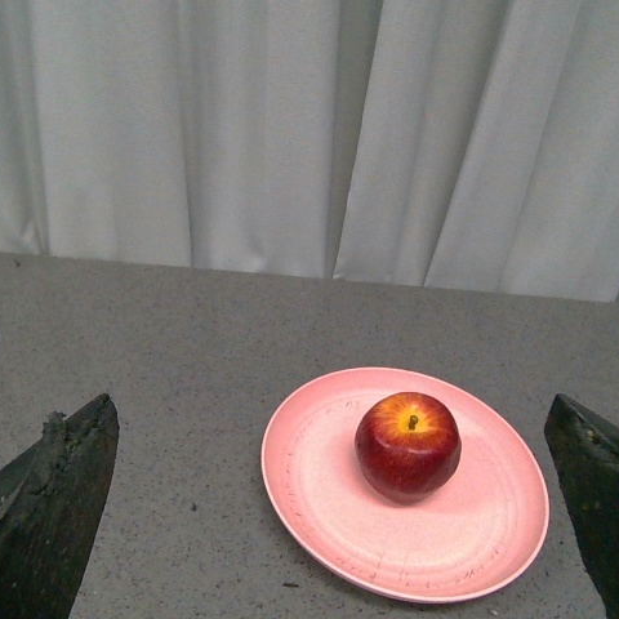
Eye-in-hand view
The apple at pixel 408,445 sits 14.7 inches from the camera.
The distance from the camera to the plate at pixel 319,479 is 16.8 inches.
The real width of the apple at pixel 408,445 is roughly 3.2 inches.
